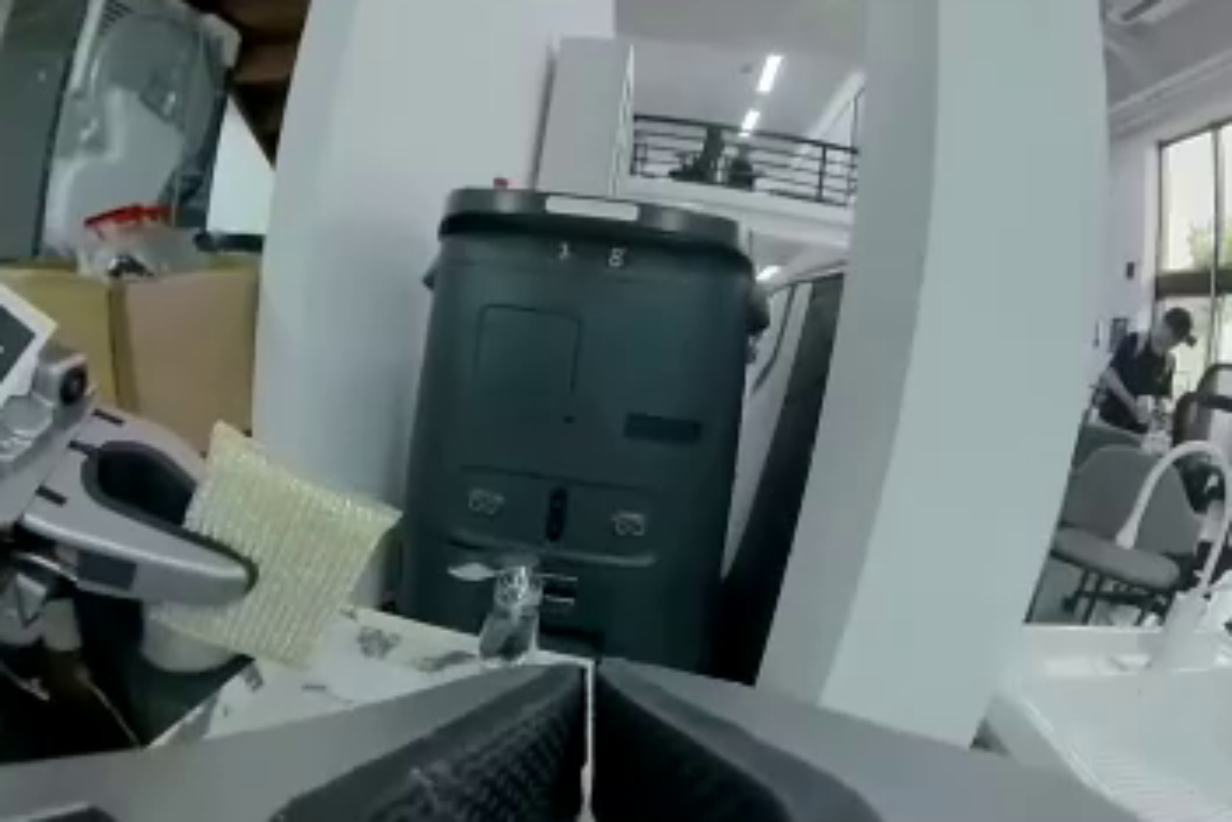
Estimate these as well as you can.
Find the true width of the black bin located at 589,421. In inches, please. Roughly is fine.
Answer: around 21 inches
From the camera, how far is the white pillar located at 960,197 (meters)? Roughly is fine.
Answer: around 0.42 meters
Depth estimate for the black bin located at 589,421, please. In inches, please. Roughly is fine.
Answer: around 32 inches
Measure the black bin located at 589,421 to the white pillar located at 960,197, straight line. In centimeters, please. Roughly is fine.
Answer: around 57 centimeters
